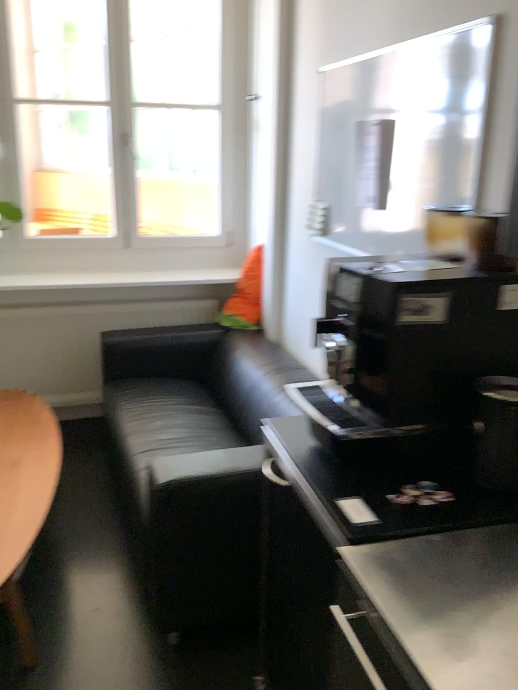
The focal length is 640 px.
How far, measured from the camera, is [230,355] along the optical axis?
3171mm

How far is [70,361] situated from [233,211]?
131 centimetres

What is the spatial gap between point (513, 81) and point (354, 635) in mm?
1114

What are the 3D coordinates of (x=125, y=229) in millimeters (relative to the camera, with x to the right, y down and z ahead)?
(-780, -676, 3743)

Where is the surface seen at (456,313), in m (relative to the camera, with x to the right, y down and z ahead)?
(0.42, -0.07, 1.36)

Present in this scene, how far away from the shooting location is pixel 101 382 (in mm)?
3500

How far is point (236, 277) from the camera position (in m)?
3.88

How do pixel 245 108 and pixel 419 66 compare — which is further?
pixel 245 108

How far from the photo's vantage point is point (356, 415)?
1.48m

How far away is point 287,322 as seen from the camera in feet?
11.2

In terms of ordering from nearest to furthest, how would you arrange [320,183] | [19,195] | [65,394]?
[320,183], [19,195], [65,394]

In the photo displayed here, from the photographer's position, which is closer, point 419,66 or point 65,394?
point 419,66

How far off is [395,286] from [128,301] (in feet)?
8.69

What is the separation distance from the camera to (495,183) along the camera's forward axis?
4.62 feet

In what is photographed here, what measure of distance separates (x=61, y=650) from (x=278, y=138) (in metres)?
2.55

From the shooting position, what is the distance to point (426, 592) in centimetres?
107

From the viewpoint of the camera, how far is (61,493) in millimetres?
3064

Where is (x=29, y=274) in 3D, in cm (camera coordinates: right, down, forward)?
(-131, -40, 365)

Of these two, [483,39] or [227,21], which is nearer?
[483,39]

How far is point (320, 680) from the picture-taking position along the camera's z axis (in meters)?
1.45

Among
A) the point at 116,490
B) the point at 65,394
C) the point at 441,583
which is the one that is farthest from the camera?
the point at 65,394

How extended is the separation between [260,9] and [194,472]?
111 inches

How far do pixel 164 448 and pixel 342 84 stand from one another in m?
1.62
